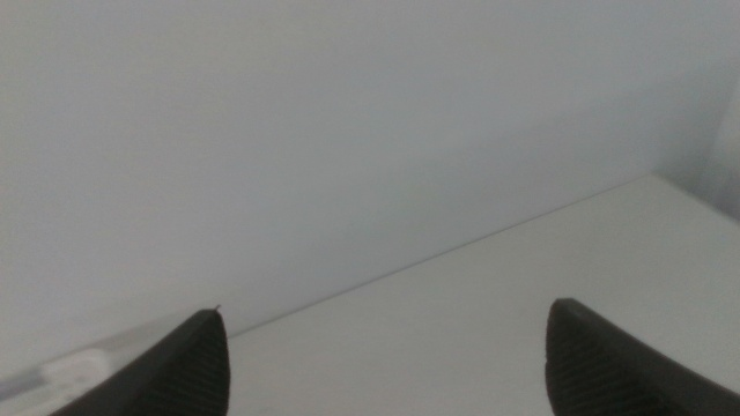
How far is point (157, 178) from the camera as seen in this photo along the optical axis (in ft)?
1.672

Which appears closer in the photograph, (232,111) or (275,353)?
(232,111)

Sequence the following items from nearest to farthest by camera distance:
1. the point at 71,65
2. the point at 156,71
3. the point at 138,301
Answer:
the point at 71,65 < the point at 156,71 < the point at 138,301

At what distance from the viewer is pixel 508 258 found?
752mm

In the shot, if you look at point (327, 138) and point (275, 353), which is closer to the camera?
point (327, 138)

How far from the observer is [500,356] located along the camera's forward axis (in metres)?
0.623

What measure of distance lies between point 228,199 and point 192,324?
0.468m

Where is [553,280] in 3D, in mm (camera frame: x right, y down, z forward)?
(241, 94, 713)

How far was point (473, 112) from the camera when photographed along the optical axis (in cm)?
63.9

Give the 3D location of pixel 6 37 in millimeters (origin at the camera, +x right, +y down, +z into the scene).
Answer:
(-279, -131, 395)

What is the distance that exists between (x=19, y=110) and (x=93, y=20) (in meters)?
0.097

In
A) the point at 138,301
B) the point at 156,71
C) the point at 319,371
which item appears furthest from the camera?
the point at 319,371

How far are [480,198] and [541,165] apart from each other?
0.104 m

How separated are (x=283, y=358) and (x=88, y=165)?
1.037 feet

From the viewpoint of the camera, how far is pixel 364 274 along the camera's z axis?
717mm

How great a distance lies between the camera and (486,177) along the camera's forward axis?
2.340 feet

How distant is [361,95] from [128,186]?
0.248 meters

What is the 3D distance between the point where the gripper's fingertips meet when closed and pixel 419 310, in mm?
581

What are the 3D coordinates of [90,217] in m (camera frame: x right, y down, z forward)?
(-0.273, 0.007, 0.504)

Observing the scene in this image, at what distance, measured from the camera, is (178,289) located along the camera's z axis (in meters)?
0.596

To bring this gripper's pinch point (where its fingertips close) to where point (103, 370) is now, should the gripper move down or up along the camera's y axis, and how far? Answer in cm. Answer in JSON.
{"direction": "down", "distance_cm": 11.6}

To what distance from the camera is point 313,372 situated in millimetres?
626

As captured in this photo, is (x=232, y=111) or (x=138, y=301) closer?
(x=232, y=111)

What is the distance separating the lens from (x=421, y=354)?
0.633 m

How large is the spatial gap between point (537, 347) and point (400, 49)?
382mm

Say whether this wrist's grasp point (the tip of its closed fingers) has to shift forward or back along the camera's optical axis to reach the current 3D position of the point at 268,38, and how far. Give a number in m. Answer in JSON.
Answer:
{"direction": "forward", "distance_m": 0.361}

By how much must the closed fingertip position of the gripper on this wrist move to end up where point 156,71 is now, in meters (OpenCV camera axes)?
(-0.193, -0.150, 0.335)
